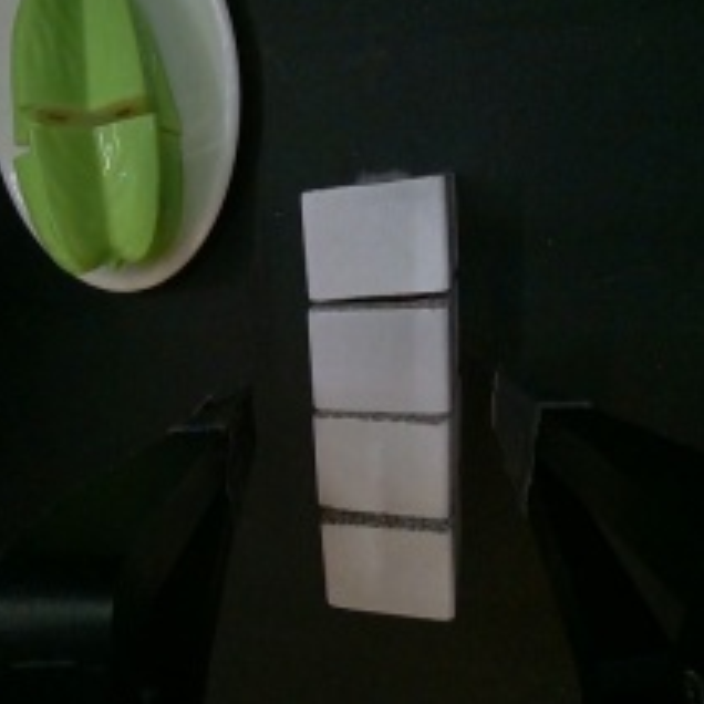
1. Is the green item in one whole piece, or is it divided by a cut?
divided by a cut
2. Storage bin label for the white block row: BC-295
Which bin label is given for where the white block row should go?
The white block row should go in bin BC-295.
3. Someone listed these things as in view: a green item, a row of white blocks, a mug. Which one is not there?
Mug
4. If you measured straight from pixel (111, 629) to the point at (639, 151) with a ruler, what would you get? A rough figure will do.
around 15 cm
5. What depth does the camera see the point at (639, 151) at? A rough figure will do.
around 14 cm
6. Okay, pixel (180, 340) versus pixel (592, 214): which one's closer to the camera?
pixel (592, 214)
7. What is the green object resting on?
The green object is resting on a white plate.
